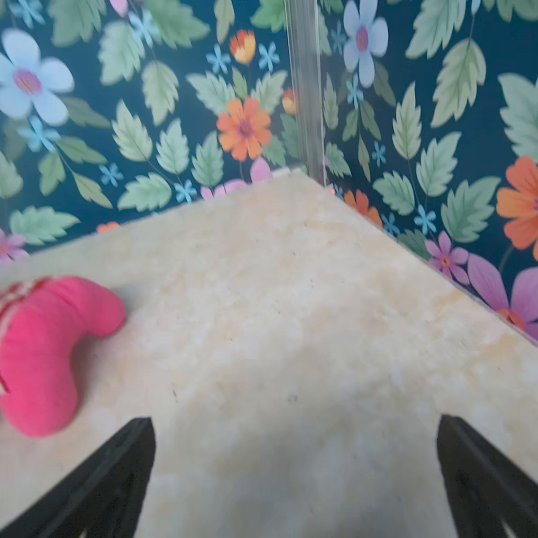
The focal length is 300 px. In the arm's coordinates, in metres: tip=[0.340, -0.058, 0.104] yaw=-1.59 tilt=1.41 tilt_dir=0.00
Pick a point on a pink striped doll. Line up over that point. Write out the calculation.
Pink striped doll: at (5, 355)
Where the gripper would land: below the picture
Offset right in the picture ≈ -0.169 m
Offset up in the picture ≈ 0.067 m
Picture right, in the arm's axes = (cos(yaw), sin(yaw)) = (cos(-1.59), sin(-1.59)) = (-0.019, -1.000)
Picture up, in the arm's axes = (-sin(yaw), cos(yaw)) = (1.000, -0.019)
Move = offset right × picture right + offset up × picture up = -0.169 × (-0.019, -1.000) + 0.067 × (1.000, -0.019) = (0.070, 0.168) m
New position = tip + move = (0.340, -0.058) + (0.070, 0.168) = (0.410, 0.110) m
Length of the move = √(0.070² + 0.168²) = 0.182 m
Already lined up (within 0.02 m)? 0.182 ≥ 0.02, so no
